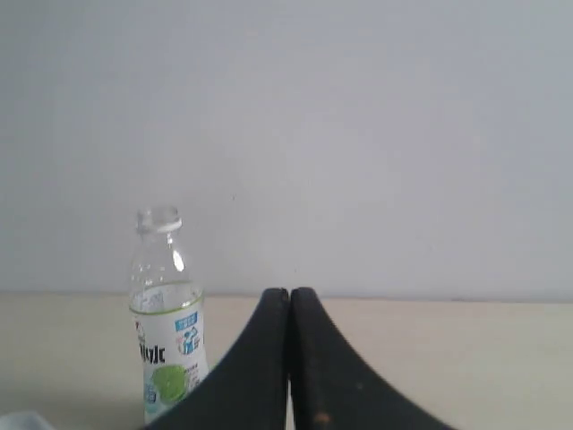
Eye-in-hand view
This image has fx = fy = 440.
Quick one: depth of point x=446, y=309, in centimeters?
Somewhere near 67.1 centimeters.
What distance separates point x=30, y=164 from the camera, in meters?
Its depth is about 0.753 meters.
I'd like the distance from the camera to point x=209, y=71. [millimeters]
Roughly 649 millimeters from the viewpoint.
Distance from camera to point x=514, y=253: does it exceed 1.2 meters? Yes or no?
no
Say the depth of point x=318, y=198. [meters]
It's roughly 0.688 meters from the lens.
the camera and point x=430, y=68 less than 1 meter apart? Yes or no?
yes
